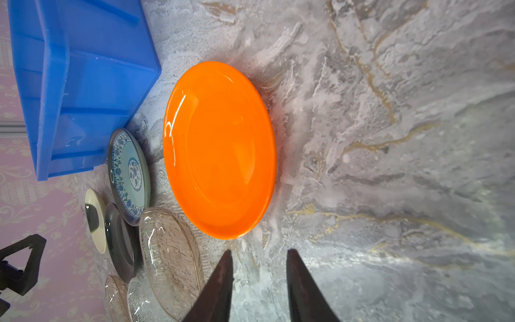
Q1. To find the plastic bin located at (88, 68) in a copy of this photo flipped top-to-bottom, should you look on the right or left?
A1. left

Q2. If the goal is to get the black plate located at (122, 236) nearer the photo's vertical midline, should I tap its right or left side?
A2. left

